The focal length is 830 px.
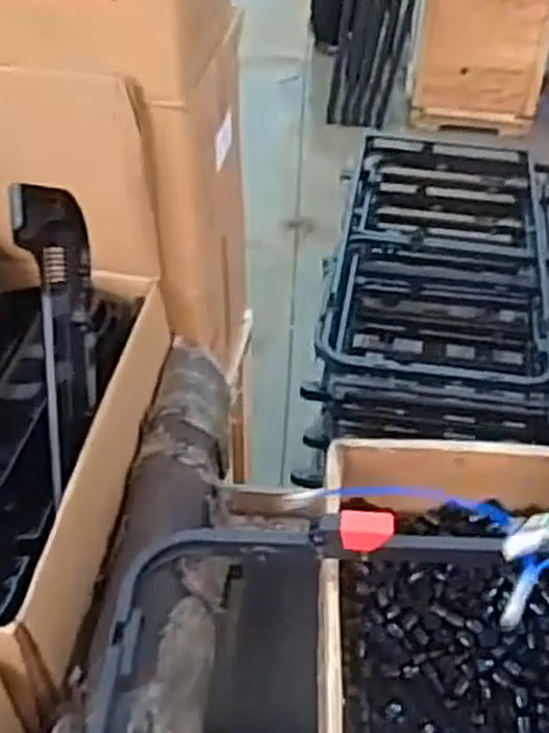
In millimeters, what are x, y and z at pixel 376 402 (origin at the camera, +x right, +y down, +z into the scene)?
(228, 81, 1849)

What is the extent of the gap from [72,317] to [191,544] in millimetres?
274

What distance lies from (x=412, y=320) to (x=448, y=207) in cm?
50.4

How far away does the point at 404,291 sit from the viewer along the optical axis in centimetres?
217.0

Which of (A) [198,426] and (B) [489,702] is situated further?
(A) [198,426]

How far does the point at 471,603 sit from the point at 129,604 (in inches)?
16.68

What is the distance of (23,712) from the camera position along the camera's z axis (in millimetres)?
775

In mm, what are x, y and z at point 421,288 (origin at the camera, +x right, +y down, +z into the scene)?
(382, -199, 2170)

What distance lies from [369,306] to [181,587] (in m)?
1.412

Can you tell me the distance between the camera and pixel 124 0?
0.899m

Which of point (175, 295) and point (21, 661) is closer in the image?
point (21, 661)

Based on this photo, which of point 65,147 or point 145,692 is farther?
point 65,147

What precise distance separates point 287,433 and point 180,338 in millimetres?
1127

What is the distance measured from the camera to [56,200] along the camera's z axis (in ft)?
2.841

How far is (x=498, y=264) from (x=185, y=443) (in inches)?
54.97

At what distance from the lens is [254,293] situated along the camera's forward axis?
8.433ft

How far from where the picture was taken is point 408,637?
963mm

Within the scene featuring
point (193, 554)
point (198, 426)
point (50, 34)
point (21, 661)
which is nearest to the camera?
point (21, 661)

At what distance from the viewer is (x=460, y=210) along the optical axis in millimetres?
2493

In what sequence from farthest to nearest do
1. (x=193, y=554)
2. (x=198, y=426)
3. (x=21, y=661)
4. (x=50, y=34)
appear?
(x=198, y=426)
(x=50, y=34)
(x=193, y=554)
(x=21, y=661)

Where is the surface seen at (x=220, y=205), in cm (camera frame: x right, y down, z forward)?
(-7.3, -22.1, 119.8)

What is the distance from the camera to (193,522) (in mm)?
928

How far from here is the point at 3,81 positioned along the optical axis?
0.982 m
